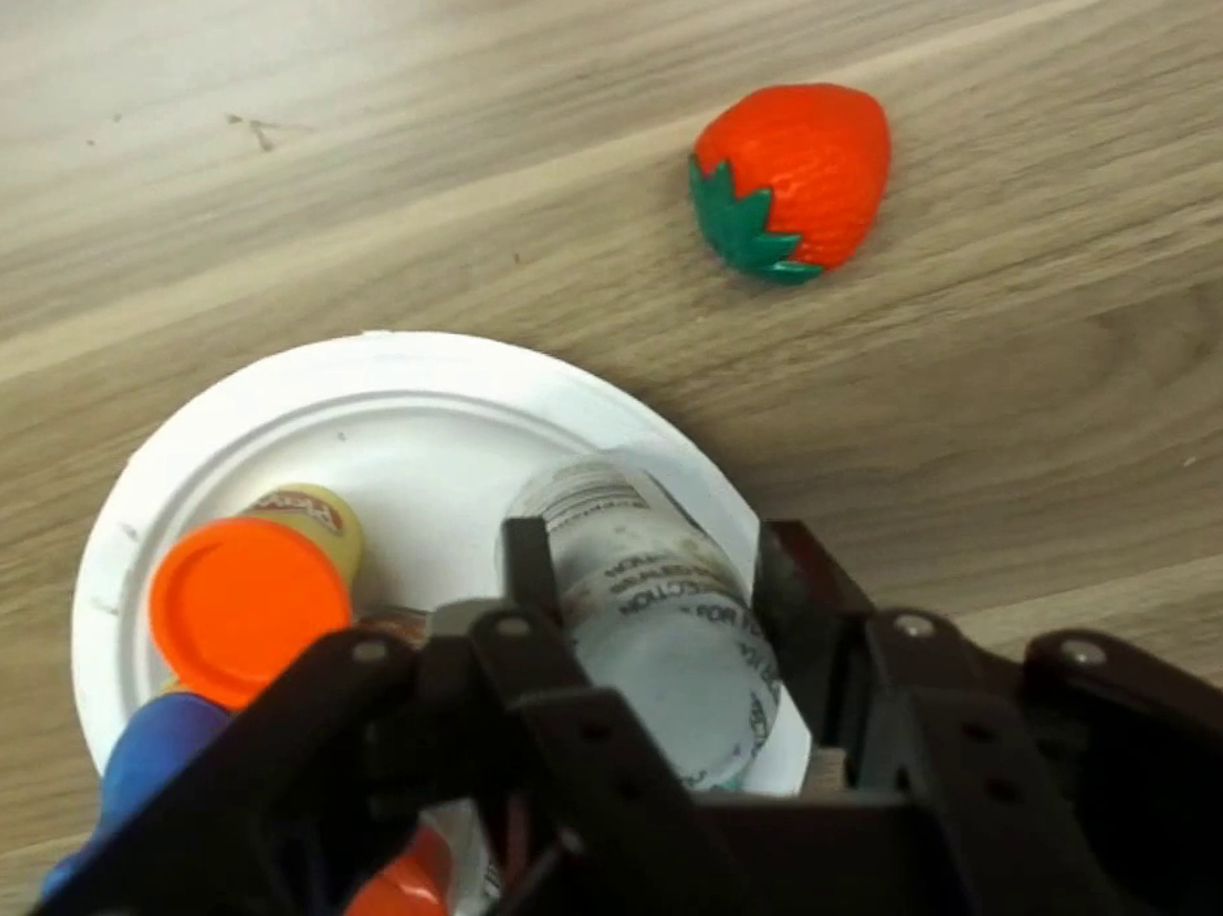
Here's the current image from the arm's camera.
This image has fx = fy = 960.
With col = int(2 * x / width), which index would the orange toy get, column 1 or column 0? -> Column 1.
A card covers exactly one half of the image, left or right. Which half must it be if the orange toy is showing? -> Left.
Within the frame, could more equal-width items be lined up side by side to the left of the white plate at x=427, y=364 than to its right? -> No.
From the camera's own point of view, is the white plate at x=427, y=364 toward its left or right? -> Left.
